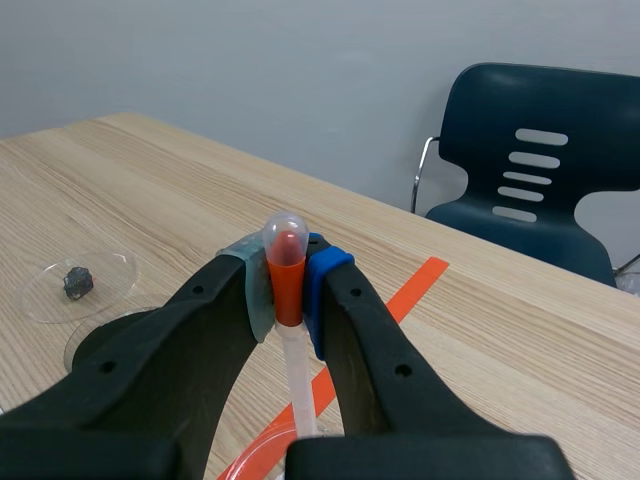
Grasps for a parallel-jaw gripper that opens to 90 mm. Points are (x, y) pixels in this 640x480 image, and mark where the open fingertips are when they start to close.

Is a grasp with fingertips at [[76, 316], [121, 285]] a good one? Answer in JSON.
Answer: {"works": false, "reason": "misses"}

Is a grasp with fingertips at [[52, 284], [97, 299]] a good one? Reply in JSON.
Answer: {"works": true}

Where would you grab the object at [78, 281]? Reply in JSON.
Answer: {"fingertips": [[45, 293], [114, 283]]}

